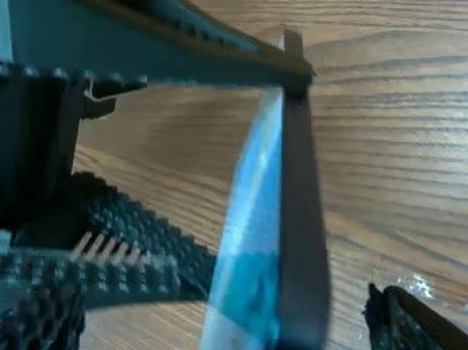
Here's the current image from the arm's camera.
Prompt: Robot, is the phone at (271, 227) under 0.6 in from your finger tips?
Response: No

